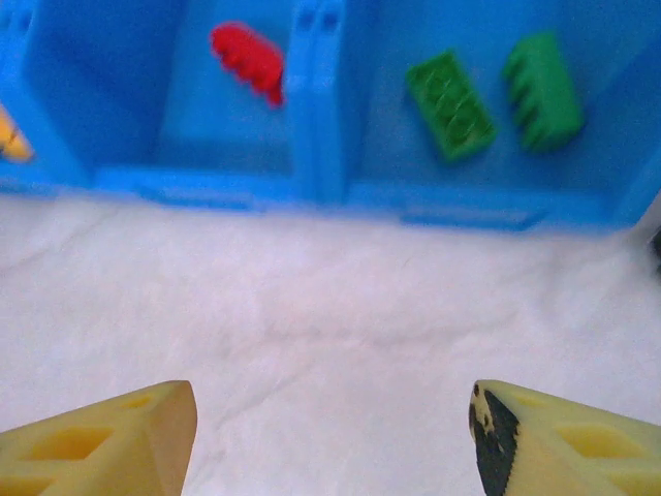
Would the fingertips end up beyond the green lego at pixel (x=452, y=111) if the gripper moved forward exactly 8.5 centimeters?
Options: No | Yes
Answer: No
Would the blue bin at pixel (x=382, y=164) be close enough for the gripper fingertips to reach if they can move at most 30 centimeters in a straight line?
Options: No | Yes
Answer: Yes
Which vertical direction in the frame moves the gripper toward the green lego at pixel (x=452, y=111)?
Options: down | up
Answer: up
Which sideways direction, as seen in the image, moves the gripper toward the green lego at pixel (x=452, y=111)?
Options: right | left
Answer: right
